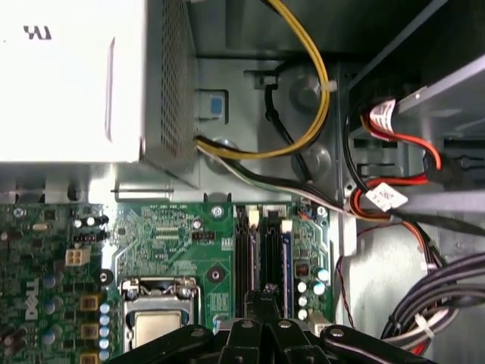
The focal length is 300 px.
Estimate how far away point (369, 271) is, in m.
0.23
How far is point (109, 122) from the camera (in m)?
0.07
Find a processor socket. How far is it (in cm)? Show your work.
Location: (162, 305)
Edges: (123, 315), (200, 311)
Size in pixels = sqrt((200 - 123)^2 + (315 - 311)^2) = 77 px
Real size: about 4.9 cm
Depth = focal length * real size / size in pixels = 300 * 4.9 / 77 = 19.1 cm
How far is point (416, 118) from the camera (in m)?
0.17
